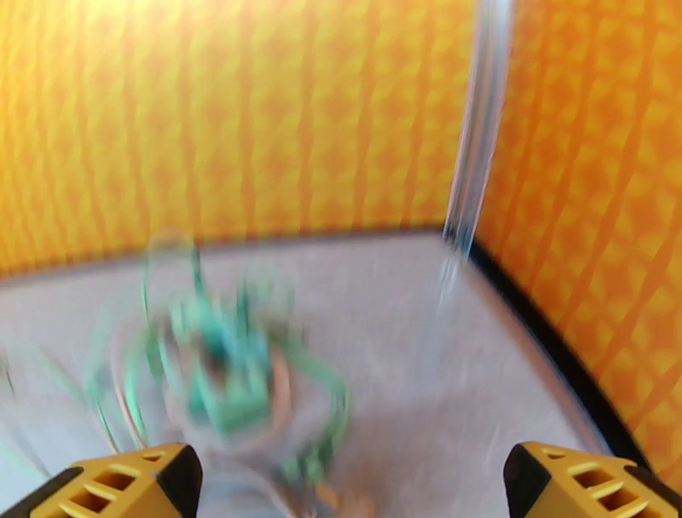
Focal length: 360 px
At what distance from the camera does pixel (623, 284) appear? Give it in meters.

0.271m

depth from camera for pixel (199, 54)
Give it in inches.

12.8in

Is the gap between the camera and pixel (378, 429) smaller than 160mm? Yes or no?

no

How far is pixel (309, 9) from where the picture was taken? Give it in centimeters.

32.6cm

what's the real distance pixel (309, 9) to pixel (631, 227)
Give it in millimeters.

417mm

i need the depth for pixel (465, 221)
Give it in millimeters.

527mm

